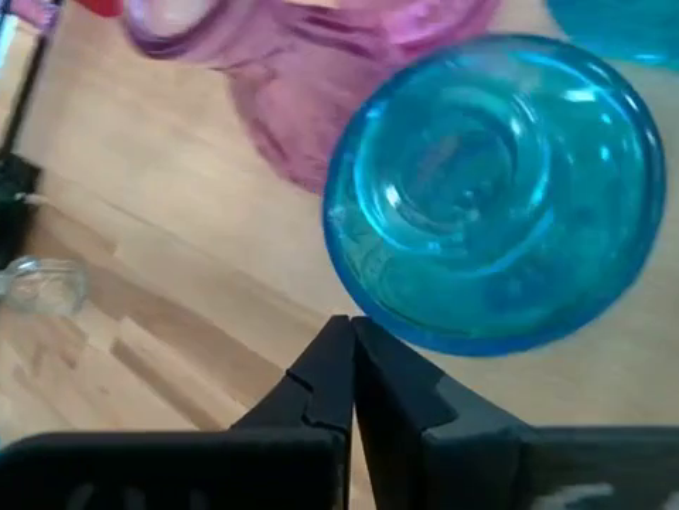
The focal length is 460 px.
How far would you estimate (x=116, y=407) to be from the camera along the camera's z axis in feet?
1.446

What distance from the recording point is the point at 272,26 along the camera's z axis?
112 mm

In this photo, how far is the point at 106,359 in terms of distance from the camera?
1.491ft

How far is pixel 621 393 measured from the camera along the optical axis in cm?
14.8

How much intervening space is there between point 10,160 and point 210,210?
1.534 ft

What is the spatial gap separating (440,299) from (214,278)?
31.9 cm

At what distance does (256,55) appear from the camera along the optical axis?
115mm

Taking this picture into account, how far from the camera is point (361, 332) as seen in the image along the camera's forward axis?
3.72 inches

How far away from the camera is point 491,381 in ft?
0.543

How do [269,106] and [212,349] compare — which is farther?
[212,349]

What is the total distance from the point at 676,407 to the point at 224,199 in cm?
19.4

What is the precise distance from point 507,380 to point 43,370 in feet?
1.717

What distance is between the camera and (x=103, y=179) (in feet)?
0.878

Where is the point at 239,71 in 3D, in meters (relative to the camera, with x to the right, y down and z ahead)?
(-0.026, -0.048, 0.119)

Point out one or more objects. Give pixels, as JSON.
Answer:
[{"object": "teal vase", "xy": [495, 191]}]

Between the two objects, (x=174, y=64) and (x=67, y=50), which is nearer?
(x=174, y=64)

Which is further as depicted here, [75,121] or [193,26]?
[75,121]

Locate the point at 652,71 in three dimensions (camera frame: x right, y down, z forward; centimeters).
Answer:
(10.1, -5.9, 15.4)
